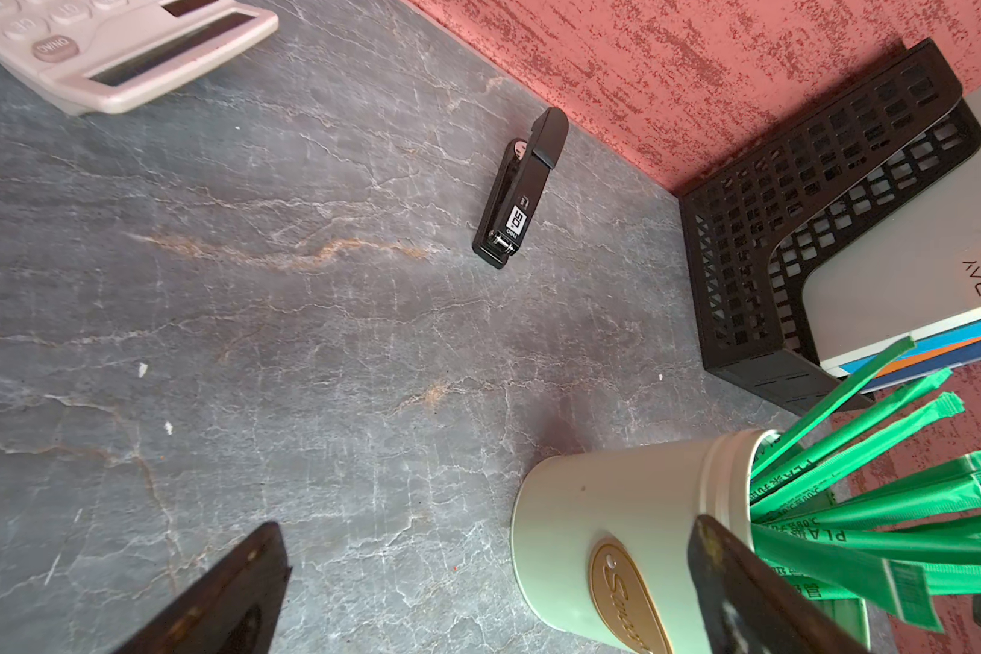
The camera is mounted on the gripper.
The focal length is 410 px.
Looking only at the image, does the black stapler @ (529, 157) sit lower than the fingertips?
No.
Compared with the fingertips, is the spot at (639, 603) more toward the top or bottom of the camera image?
Bottom.
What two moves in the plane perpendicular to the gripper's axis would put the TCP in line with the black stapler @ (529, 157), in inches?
Right by 1.5 in, then up by 1.6 in.
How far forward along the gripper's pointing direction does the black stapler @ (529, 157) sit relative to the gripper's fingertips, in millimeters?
304 mm.
